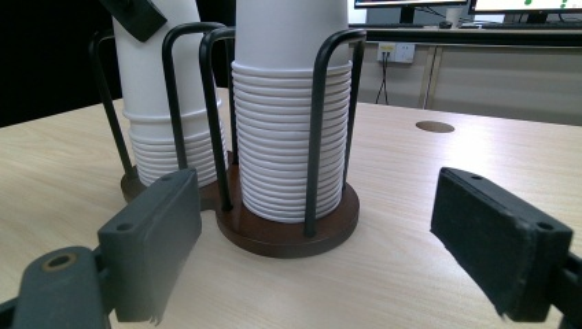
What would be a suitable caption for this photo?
A robot gripper faces two stacks of white cups in a dark holder on a wooden table.

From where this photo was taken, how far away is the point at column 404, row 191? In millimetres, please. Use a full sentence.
The camera sees the point at column 404, row 191 at a depth of 254 mm.

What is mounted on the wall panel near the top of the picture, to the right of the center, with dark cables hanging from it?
It is a white electrical wall socket.

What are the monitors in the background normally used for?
They are normally used to display images and text from a computer.

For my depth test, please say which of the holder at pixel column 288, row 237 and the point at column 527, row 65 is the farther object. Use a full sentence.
Between the point at column 527, row 65 and the holder at pixel column 288, row 237, the one that lies farther from the camera is the point at column 527, row 65.

